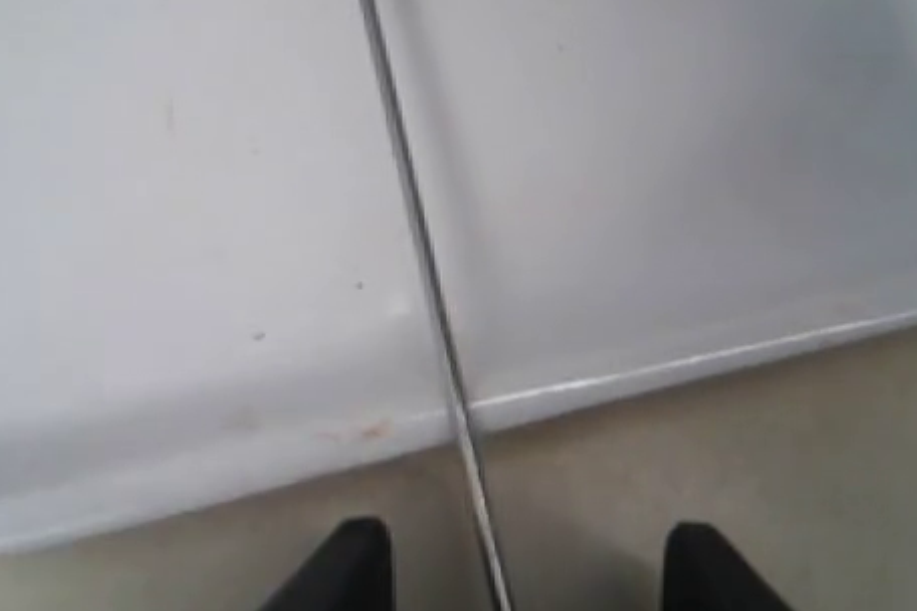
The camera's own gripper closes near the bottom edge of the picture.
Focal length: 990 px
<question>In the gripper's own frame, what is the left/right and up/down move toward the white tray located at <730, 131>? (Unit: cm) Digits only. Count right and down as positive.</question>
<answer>+3.1, -4.6</answer>
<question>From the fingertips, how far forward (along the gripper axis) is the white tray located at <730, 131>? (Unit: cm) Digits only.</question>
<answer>5.5</answer>
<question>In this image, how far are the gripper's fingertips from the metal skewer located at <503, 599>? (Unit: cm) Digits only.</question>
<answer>1.0</answer>
